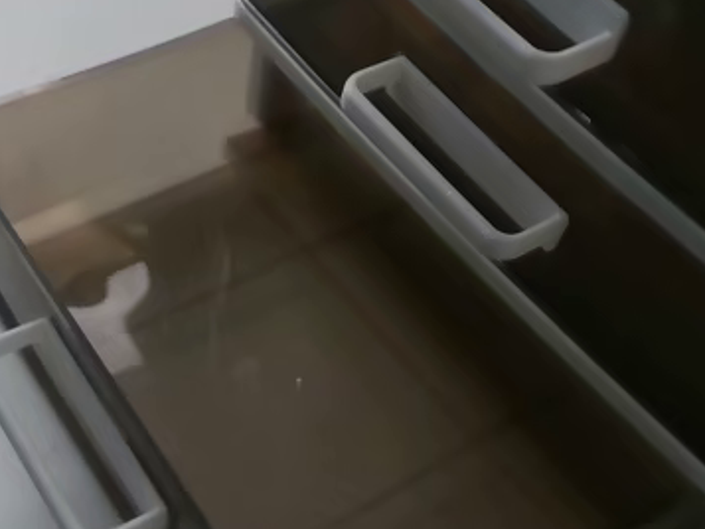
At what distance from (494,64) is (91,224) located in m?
0.256

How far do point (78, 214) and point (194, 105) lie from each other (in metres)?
0.082

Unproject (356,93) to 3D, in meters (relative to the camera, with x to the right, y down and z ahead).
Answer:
(0.002, -0.067, 0.465)

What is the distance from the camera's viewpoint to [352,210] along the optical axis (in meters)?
0.626

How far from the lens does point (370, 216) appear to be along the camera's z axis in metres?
0.625

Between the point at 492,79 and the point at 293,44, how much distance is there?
4.99 inches

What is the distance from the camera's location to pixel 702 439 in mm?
443

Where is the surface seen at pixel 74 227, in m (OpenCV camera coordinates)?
(-0.139, -0.018, 0.588)

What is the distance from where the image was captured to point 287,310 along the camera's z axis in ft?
1.901

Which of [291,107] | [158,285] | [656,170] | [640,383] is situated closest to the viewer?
[656,170]

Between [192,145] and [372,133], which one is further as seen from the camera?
[192,145]

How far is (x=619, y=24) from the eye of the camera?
379 millimetres

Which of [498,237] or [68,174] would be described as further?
[68,174]

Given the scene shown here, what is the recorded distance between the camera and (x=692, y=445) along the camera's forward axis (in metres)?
0.448

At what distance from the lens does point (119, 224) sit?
59.5cm

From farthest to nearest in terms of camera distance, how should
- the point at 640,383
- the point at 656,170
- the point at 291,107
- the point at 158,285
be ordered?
the point at 291,107 > the point at 158,285 > the point at 640,383 > the point at 656,170

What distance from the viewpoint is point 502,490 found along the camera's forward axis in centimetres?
53.7

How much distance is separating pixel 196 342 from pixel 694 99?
0.891 ft

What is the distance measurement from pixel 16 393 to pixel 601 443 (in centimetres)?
26.7

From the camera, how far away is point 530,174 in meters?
0.455

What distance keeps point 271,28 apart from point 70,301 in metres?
0.160

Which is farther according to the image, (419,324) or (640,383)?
(419,324)

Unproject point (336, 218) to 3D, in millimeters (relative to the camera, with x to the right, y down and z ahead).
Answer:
(-8, -24, 621)
